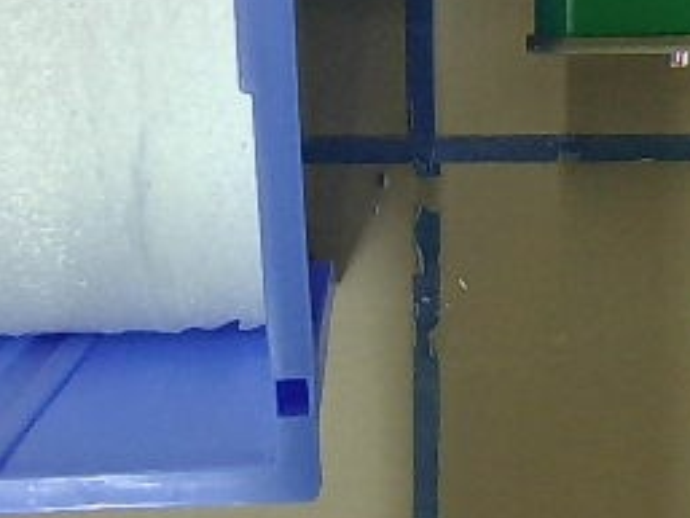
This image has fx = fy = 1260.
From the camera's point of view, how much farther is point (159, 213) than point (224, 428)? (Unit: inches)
2.5 in
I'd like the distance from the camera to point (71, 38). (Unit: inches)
16.3 in
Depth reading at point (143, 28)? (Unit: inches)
16.3 in
